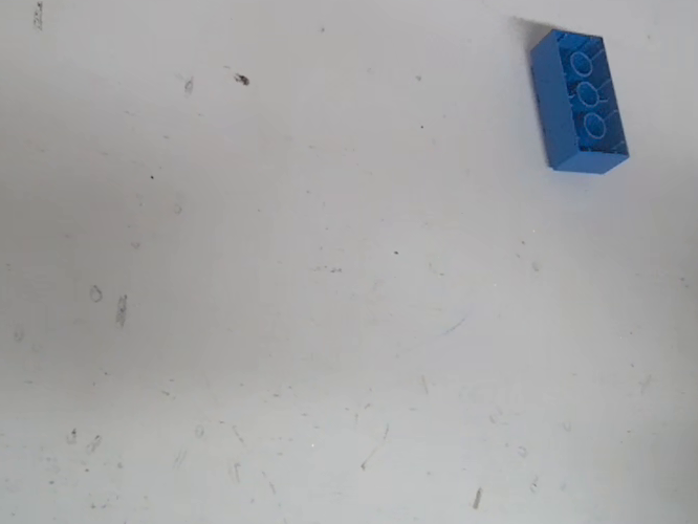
For my lab report, what is the width of the blue brick in mm?
40

What's the end-to-end length of the blue brick in mm?
71

camera to the blue brick distance pls
Answer in mm.
350

